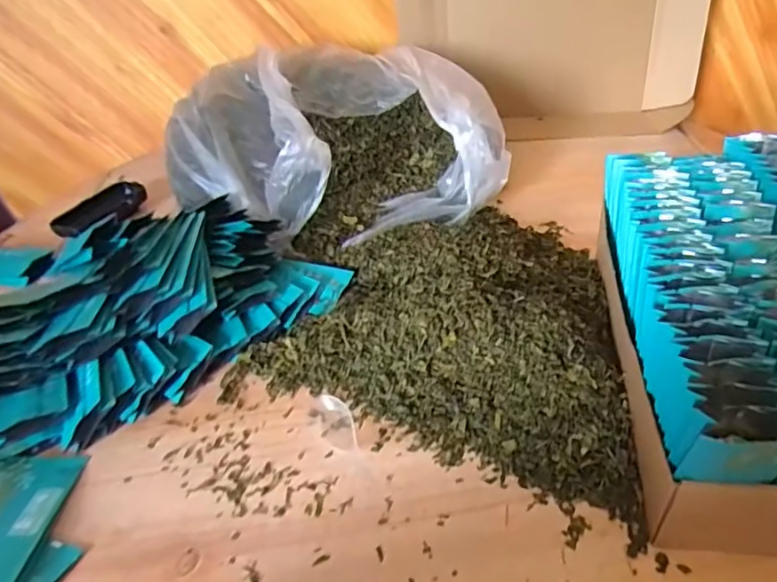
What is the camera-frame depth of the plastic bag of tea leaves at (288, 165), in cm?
64.5
